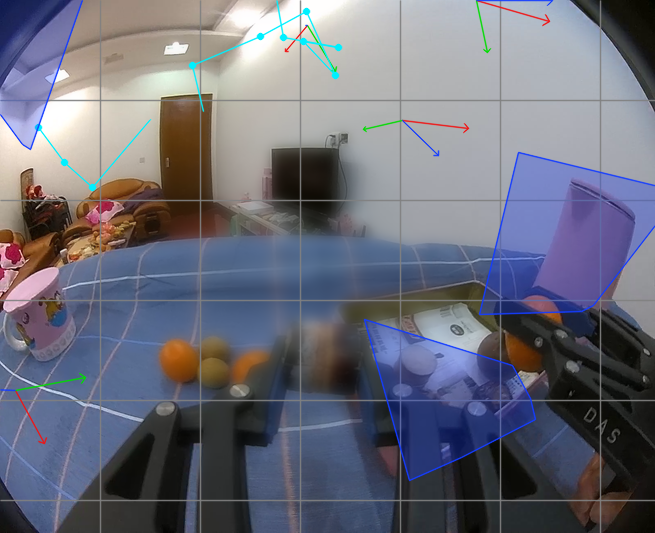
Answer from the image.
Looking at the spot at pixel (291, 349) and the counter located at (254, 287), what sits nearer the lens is the spot at pixel (291, 349).
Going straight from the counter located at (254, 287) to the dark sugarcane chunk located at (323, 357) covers 19.0 cm.
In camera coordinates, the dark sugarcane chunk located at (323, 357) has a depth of 9.6 cm.
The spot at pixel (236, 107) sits 259.0 cm from the camera.
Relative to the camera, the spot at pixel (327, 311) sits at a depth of 26.9 cm.
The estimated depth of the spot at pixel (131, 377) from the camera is 16.8 cm.
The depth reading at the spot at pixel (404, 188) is 121.4 cm.
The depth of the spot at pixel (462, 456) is 5.3 cm.
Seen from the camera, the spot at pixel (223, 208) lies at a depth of 367.4 cm.
